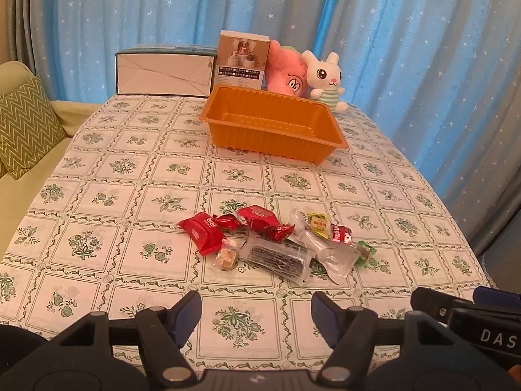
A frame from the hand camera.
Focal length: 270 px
How far should the jaws open to grab the red packet @ [202, 229]?
=> 35mm
nearer the camera? the red packet @ [202, 229] or the pink plush @ [286, 68]
=> the red packet
Give the true size of the red packet @ [202, 229] along its longest axis.
=> 53mm
I'd like the distance from the camera to the orange plastic tray.
=> 600mm
